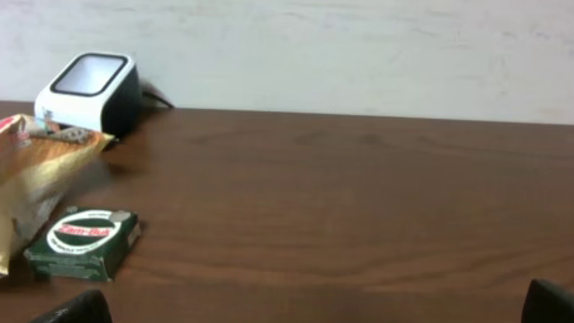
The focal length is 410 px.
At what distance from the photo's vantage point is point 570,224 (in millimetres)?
393

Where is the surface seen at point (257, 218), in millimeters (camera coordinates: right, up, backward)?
(-28, -56, -396)

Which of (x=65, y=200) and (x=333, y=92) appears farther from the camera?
(x=333, y=92)

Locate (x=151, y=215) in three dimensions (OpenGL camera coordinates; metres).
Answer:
(-0.130, -0.053, -0.396)

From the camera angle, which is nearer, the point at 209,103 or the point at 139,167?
the point at 139,167

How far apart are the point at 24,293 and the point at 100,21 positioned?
394mm

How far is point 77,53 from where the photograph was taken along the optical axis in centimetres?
59.4

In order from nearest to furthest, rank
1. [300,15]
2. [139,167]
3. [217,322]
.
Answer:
[217,322] → [139,167] → [300,15]

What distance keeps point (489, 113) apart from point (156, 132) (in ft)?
1.601

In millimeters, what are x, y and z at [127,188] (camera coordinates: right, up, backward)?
(-168, -29, -436)

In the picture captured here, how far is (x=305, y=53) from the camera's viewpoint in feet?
1.898

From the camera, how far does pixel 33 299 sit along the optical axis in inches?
12.04

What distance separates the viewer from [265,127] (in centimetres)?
57.4

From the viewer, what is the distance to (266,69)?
592mm

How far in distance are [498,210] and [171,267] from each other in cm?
32.7

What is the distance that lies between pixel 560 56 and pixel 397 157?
294 mm

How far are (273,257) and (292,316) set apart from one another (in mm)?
64

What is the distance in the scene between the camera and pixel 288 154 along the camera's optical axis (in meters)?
0.507

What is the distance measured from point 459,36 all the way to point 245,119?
322mm

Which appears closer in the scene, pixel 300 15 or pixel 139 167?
pixel 139 167

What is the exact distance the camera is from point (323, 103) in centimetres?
61.2

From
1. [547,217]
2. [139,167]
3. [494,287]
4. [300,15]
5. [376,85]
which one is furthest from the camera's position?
[376,85]

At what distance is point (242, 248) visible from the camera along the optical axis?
358mm
